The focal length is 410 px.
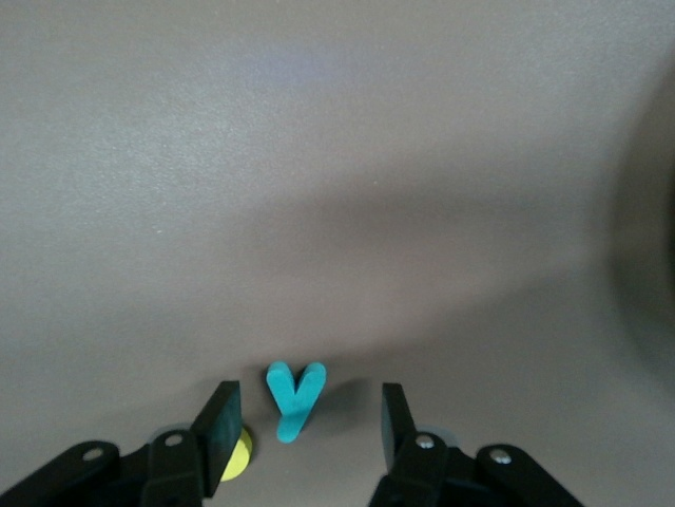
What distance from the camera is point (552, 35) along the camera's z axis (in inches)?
5.78

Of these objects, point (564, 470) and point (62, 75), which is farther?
point (564, 470)

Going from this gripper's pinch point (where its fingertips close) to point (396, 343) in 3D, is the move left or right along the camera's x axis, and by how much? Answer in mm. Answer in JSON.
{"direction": "right", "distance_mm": 34}

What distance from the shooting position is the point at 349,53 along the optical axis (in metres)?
0.148

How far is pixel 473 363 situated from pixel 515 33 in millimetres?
128

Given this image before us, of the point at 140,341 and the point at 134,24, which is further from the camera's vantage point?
the point at 140,341

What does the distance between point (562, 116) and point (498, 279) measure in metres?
0.066

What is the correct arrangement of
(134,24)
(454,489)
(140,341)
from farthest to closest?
(140,341) > (134,24) > (454,489)

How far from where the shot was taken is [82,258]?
0.162 meters

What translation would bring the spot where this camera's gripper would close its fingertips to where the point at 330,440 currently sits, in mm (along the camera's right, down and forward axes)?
(7, 21, 12)

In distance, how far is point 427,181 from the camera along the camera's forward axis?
0.513ft

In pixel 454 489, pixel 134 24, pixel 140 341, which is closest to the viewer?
pixel 454 489

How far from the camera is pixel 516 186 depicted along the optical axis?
156mm

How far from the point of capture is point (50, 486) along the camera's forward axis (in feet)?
0.314

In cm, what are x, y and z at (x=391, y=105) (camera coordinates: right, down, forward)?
(1.9, -5.6, 15.1)

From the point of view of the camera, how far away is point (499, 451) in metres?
0.106

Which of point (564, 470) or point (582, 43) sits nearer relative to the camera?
point (582, 43)

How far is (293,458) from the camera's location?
0.178 m

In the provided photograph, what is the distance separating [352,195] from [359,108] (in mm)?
32

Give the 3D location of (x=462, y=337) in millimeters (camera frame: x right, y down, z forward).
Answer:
(50, 34, 167)

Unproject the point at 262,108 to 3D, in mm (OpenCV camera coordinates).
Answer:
(-29, -55, 151)

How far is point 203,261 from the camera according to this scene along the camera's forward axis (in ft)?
0.530

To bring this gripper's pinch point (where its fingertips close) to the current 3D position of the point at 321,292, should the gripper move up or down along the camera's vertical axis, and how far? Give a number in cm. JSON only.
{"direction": "up", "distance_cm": 4.5}

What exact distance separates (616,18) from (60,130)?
0.209 metres

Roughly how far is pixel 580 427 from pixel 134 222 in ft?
0.672

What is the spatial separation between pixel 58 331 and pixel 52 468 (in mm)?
81

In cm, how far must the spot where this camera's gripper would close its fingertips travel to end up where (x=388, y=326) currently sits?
4.3
